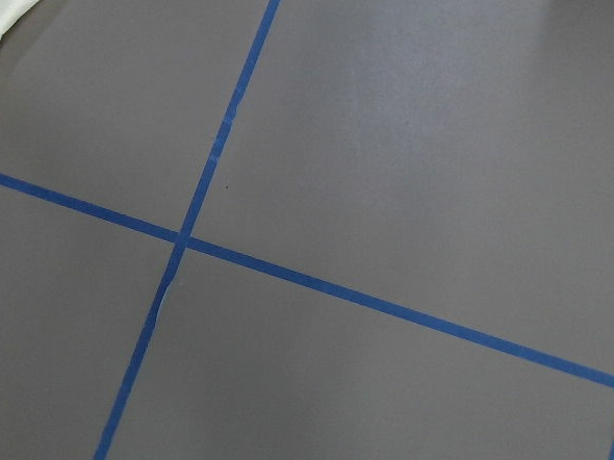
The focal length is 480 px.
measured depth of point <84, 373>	0.41m
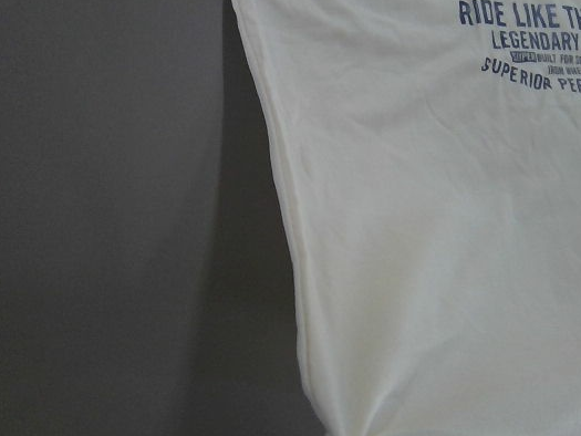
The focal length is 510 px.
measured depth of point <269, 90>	0.27m
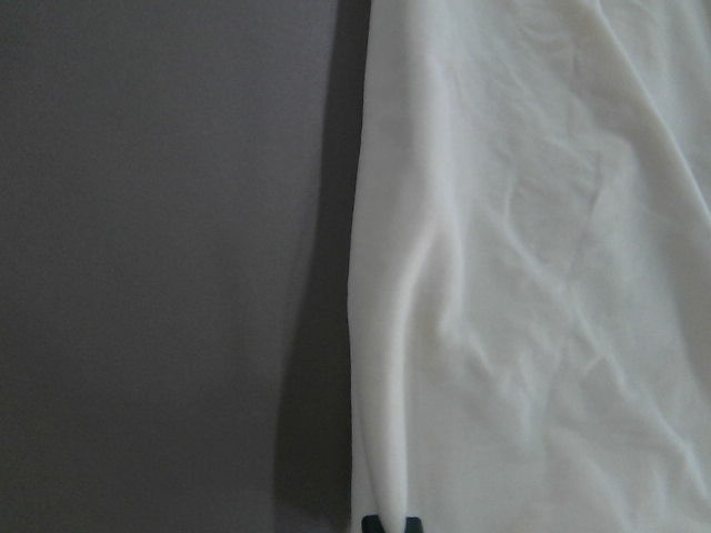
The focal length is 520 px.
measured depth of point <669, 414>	0.21m
